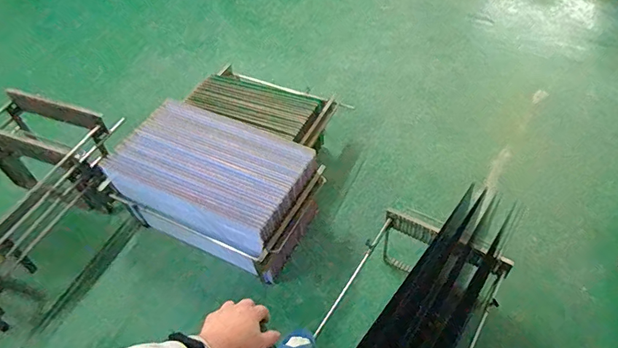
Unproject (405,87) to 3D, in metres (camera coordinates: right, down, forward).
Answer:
(0.500, -0.447, 2.330)

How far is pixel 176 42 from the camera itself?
2.709 m

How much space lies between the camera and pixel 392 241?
167.7 centimetres

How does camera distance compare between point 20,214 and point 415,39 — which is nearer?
point 20,214

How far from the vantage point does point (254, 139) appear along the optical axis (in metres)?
1.639

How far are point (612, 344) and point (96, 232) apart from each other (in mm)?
1819

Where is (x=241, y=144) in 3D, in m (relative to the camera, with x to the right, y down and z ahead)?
(-0.232, -0.100, 1.615)

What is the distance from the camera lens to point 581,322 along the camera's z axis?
148.3 cm

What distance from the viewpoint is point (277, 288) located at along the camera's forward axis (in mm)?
1579

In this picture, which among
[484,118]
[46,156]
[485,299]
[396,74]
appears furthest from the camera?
[396,74]

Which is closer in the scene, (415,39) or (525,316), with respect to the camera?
(525,316)

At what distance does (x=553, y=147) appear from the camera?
6.401 feet

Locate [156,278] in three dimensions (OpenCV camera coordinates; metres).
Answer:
(-0.542, 0.379, 1.659)

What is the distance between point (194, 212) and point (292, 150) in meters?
0.381

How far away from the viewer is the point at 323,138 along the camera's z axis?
195.0cm

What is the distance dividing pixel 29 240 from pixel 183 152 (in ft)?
1.751

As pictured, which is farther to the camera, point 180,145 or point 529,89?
point 529,89

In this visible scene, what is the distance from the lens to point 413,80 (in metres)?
2.358

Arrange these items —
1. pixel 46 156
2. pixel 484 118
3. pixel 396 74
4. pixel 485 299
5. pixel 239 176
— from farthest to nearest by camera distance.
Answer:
1. pixel 396 74
2. pixel 484 118
3. pixel 46 156
4. pixel 239 176
5. pixel 485 299

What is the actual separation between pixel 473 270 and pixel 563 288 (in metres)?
0.792

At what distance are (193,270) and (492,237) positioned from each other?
1.074 metres

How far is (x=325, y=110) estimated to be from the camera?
1879 millimetres

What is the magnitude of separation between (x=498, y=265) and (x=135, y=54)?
2.278 m
